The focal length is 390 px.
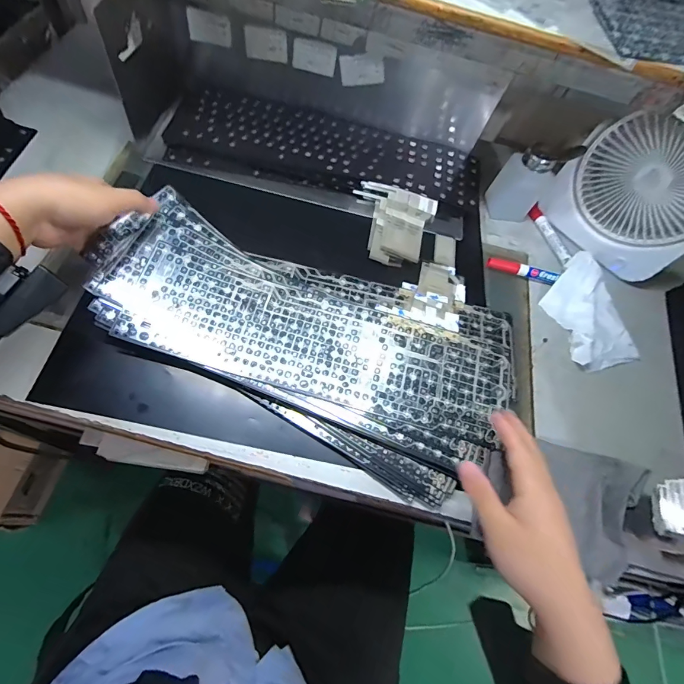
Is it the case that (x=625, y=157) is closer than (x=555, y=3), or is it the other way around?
(x=555, y=3)

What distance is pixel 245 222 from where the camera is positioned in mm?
561

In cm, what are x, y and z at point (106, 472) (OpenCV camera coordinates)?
(-76.7, 42.5, 121.0)

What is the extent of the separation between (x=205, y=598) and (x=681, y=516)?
1.655ft

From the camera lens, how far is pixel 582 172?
1.862ft

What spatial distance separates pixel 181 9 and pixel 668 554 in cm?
87.9

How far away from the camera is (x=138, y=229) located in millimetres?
428

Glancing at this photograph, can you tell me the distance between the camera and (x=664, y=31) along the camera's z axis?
39.0 cm

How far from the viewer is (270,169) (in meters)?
0.559

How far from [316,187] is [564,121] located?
445 millimetres

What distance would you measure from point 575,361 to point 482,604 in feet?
1.035

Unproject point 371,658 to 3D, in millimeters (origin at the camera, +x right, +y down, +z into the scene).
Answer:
(40, 434, 533)

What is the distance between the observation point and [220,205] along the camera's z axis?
0.550 metres

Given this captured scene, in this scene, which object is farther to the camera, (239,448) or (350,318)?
(350,318)

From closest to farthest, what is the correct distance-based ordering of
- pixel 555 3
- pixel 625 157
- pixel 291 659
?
pixel 555 3
pixel 291 659
pixel 625 157

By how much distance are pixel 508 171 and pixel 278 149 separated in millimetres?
336

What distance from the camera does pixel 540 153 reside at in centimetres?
54.1

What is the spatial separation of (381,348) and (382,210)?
21.7cm

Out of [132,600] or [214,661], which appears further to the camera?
[132,600]

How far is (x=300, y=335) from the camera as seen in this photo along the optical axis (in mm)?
431

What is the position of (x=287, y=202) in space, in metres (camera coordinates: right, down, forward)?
(-0.080, -0.201, 0.552)

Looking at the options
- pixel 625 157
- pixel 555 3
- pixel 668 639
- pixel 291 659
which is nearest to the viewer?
pixel 555 3

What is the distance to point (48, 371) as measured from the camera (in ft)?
1.249
